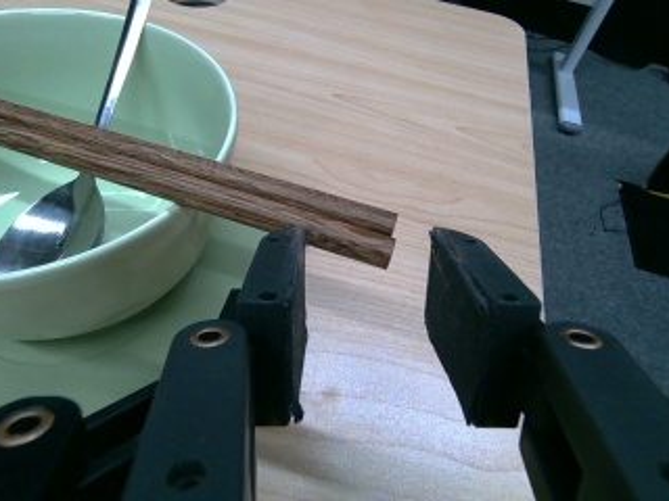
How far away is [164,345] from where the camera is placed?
0.157m

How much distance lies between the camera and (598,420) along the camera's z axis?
54 mm

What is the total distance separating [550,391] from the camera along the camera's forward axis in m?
0.066

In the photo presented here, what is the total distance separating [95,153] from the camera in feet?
0.360

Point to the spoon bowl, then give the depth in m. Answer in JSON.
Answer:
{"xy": [44, 228], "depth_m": 0.149}

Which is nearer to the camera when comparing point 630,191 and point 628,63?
point 630,191

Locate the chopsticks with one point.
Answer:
(354, 230)

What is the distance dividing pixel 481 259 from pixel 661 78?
7.095 ft

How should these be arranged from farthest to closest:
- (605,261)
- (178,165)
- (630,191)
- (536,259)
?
1. (630,191)
2. (605,261)
3. (536,259)
4. (178,165)

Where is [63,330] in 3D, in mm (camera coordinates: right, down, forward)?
(-75, 22, 124)

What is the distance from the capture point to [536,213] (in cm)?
23.0

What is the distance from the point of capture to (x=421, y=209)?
22.1 cm

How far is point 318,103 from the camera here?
266 millimetres

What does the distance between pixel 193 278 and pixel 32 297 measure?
75 millimetres

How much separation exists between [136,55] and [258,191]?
10.2cm

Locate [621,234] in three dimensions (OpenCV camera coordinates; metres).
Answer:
(0.735, -0.040, 1.163)

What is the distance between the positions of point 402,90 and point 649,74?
1.955 meters

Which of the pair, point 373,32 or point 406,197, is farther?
point 373,32

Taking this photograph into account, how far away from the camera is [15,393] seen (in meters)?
0.141

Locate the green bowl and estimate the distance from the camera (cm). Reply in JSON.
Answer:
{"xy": [170, 94], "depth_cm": 17.3}
